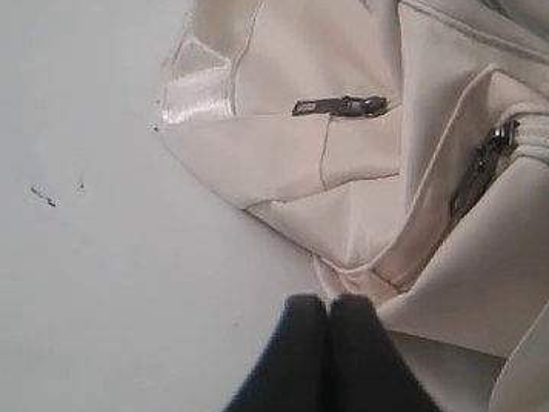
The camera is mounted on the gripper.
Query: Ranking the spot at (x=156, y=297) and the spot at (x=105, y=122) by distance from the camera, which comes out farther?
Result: the spot at (x=105, y=122)
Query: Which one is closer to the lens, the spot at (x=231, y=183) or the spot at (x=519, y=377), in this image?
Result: the spot at (x=519, y=377)
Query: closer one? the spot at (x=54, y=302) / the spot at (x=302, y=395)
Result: the spot at (x=302, y=395)
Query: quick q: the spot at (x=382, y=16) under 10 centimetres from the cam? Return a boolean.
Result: false
